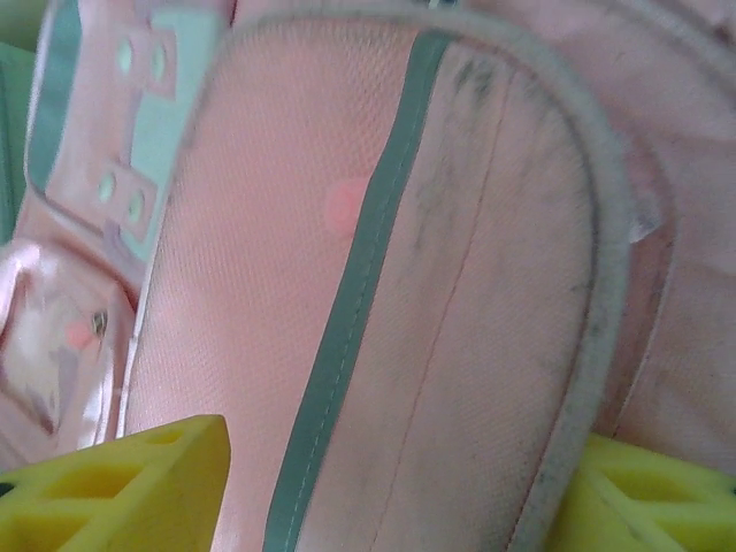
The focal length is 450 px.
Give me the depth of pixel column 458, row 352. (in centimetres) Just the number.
8.2

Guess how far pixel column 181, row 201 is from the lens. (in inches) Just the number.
5.7

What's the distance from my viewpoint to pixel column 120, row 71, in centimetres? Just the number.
20.2

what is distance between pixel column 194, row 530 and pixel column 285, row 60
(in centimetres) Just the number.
10.9

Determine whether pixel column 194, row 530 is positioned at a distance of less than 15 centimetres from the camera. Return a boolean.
True

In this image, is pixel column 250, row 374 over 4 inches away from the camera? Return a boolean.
True

